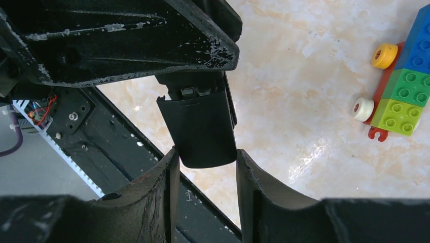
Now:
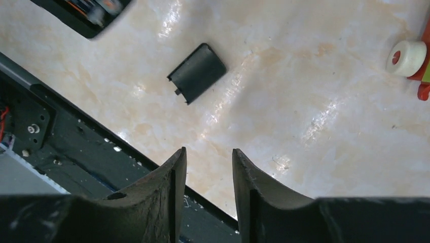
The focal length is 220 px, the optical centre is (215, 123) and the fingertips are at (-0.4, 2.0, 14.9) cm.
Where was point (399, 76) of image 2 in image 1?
[358, 121]
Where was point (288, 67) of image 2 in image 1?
[285, 102]
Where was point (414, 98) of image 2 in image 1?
[367, 137]
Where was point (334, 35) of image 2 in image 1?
[318, 86]
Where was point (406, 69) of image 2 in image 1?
[361, 116]
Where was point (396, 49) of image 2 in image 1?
[357, 102]
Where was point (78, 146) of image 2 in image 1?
[106, 137]
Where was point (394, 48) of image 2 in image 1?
[356, 101]
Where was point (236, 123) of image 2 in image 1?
[240, 137]
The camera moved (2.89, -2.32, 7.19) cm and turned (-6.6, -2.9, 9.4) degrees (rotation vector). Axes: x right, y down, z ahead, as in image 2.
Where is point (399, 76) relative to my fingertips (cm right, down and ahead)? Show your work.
In image 1: (358, 121)
Lens distortion: small
Without the rotation = (358, 121) rotated by (6.6, 2.9, -9.4) degrees = (372, 70)
Parallax in x = 372 − 399 = -27 px
Pixels from centre = 372 − 215 = 157 px
Depth = (focal length × move right − pixels from centre × move ahead) / parallax = (220 × 2.89 − 157 × 7.19) / (-27) = (635.8 − 1128.83) / (-27) = -493.03 / (-27) = 18.3 cm
Right of the camera ≈ 15.6 cm
Down from the camera ≈ -3.9 cm
From the fingertips = (right, down, depth) − fingertips = (15.6, -3.9, 18.3) − (-0.4, 2.0, 14.9) = (16.0, -5.9, 3.4) cm
Between the fingers? no
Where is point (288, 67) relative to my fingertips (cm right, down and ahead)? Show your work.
In image 1: (285, 102)
Lens distortion: small
Without the rotation = (285, 102) rotated by (6.6, 2.9, -9.4) degrees = (292, 63)
Parallax in x = 292 − 288 = 4 px, too small to triangulate
Depth by eye ≈ 20.9 cm
Right of the camera = (x − centre x) × depth / focal length = (288 − 215) × 20.9 / 220 = 6.9 cm
Down from the camera = (y − centre y) × depth / focal length = (67 − 123) × 20.9 / 220 = -5.3 cm
From the fingertips = (right, down, depth) − fingertips = (6.9, -5.3, 20.9) − (-0.4, 2.0, 14.9) = (7.3, -7.3, 6.0) cm
Between the fingers? no
